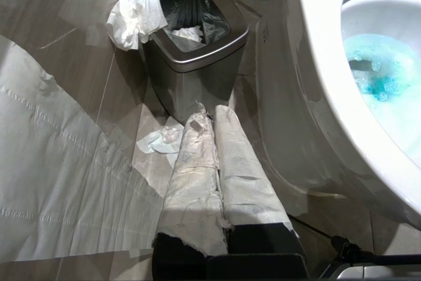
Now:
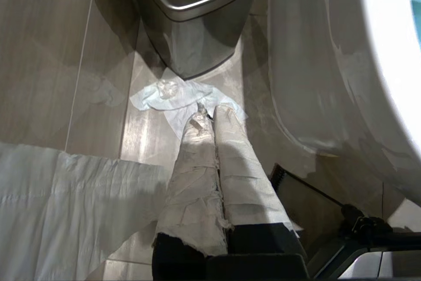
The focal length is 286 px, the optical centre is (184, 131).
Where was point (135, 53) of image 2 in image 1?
[142, 105]
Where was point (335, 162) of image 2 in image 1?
[324, 202]
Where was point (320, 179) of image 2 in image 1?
[311, 217]
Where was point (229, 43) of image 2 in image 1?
[223, 97]
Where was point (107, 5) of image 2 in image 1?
[124, 63]
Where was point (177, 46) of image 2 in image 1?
[179, 96]
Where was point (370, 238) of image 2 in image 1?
[355, 259]
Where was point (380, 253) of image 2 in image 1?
[362, 268]
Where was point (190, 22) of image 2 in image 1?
[190, 75]
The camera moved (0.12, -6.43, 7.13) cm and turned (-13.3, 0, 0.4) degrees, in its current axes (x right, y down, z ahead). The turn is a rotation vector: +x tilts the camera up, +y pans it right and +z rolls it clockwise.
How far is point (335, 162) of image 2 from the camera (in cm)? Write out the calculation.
Match in image 1: (324, 202)
Lens distortion: small
Without the rotation = (324, 202) rotated by (13.3, 0, -0.4) degrees = (320, 133)
Shift in y = 133 - 162 = -29 px
Pixels from centre = 133 - 131 = 2 px
Depth = (focal length * move down - pixels from centre * move ahead) / shift = (286 * (-6.43) - 2 * 7.13) / (-29) = (-1838.98 - 14.26) / (-29) = -1853.24 / (-29) = 63.9 cm
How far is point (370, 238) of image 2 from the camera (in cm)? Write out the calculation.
Match in image 1: (355, 259)
Lens distortion: small
Without the rotation = (355, 259) rotated by (13.3, 0, -0.4) degrees = (344, 185)
Shift in y = 185 - 238 = -53 px
Pixels from centre = 185 - 131 = 54 px
Depth = (focal length * move down - pixels from centre * move ahead) / shift = (286 * (-6.43) - 54 * 7.13) / (-53) = (-1838.98 - 385.02) / (-53) = -2224 / (-53) = 42.0 cm
